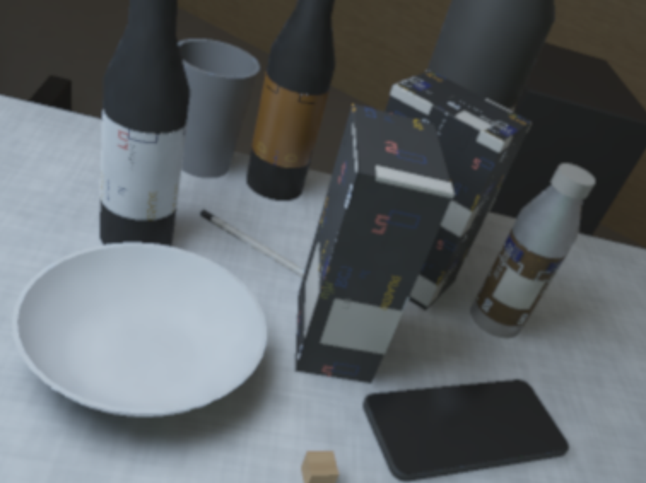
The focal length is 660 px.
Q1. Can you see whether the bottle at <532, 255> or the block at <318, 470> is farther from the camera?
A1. The bottle.

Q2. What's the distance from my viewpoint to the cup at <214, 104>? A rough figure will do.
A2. 0.62m.

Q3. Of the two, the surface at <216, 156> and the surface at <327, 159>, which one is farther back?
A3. The surface at <327, 159>.

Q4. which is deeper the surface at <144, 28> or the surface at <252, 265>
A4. The surface at <252, 265>.

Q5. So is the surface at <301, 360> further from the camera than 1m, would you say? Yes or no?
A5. No.

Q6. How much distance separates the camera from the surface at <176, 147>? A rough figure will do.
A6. 0.51m.

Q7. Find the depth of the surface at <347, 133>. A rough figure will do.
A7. 0.46m.

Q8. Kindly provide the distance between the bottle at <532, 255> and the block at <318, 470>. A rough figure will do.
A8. 0.25m.

